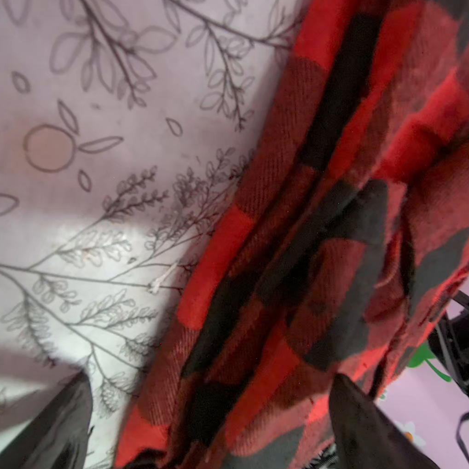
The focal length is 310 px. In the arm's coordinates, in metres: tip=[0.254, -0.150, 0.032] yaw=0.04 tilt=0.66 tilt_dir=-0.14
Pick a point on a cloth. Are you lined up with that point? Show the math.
Cloth: at (361, 223)
Going straight down, the gripper lands at: (191, 362)
Offset right in the image ~ 0.038 m
Offset up in the image ~ 0.049 m
Image right, in the arm's axes = (cos(yaw), sin(yaw)) = (cos(0.04), sin(0.04)) = (0.999, 0.040)
Image up, in the arm's axes = (-sin(yaw), cos(yaw)) = (-0.040, 0.999)
Move = offset right * image right + offset up * image up = 0.038 * (0.999, 0.040) + 0.049 * (-0.040, 0.999) = (0.036, 0.050) m
Goal = tip + move = (0.254, -0.150) + (0.036, 0.050) = (0.290, -0.100) m
Length of the move = sqrt(0.036**2 + 0.050**2) = 0.062 m
Lined up (within 0.02 m)? 0.062 >= 0.02, so no
